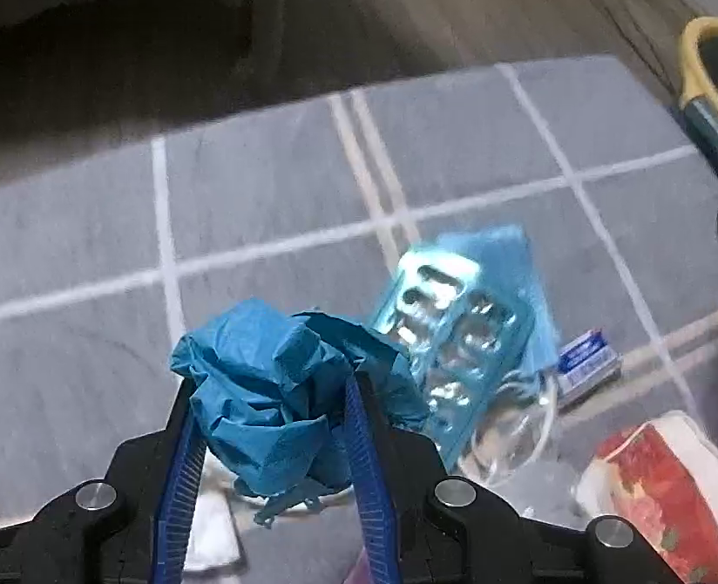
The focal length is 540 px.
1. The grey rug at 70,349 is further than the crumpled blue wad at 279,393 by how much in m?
0.137 metres
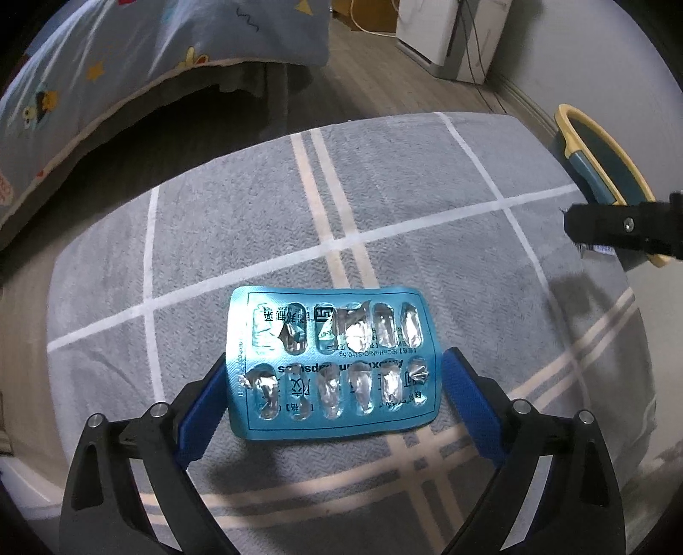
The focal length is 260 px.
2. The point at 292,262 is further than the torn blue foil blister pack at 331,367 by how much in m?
0.035 metres
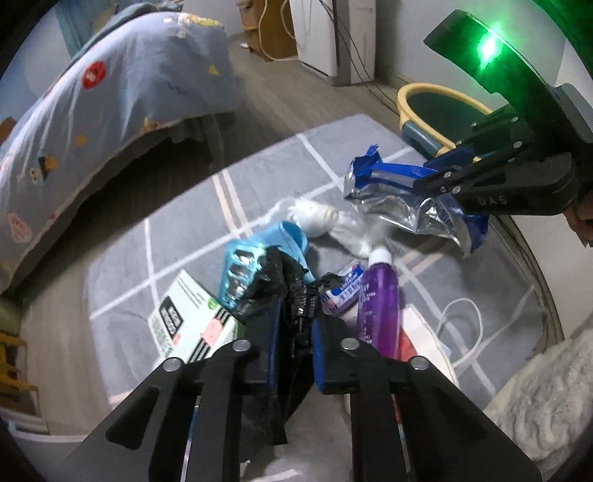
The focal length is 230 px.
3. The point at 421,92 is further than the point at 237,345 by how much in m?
0.240 metres
